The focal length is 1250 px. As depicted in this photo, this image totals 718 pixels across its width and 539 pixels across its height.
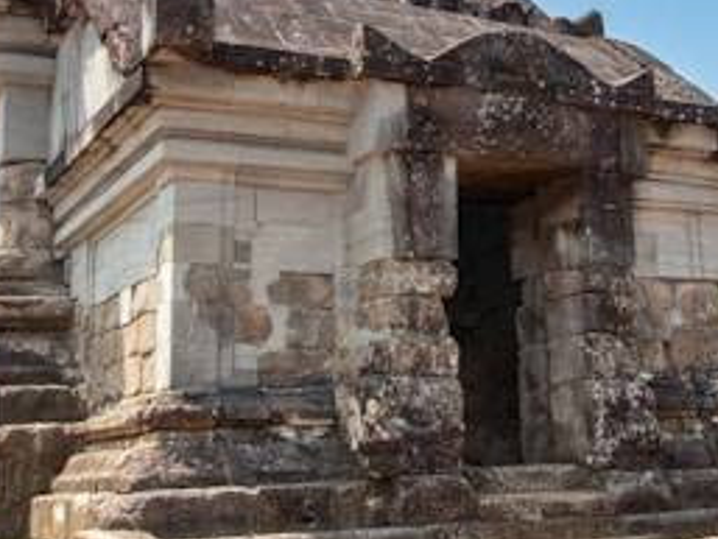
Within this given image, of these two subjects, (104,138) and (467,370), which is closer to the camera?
(104,138)

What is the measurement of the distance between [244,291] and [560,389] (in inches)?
85.6

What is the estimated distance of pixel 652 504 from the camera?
7643mm

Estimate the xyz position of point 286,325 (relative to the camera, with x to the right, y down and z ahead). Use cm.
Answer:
(-44, 34, 779)

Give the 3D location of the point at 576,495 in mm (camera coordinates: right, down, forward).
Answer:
(1309, 1347, 7511)

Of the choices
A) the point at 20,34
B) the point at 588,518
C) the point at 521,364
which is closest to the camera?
the point at 588,518

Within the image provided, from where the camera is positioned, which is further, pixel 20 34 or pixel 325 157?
pixel 20 34

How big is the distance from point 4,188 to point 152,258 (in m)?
2.91

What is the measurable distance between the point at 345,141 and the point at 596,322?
6.57ft

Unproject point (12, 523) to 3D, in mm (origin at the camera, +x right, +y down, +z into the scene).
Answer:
(-2101, 1537, 7973)

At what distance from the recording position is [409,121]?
7.56 metres

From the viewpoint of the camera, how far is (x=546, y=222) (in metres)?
8.61

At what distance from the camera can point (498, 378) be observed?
9.81 metres

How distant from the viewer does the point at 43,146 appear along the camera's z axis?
412 inches

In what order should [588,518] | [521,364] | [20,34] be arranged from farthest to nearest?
[20,34] → [521,364] → [588,518]

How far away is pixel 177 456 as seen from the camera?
23.1ft

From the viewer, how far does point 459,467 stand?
24.1 feet

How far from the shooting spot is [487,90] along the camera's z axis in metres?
7.83

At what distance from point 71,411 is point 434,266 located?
9.49 feet

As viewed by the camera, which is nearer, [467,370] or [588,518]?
[588,518]

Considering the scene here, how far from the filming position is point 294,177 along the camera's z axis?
25.9 ft

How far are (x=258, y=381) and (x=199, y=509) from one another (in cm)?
114

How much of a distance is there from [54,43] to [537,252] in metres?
4.55
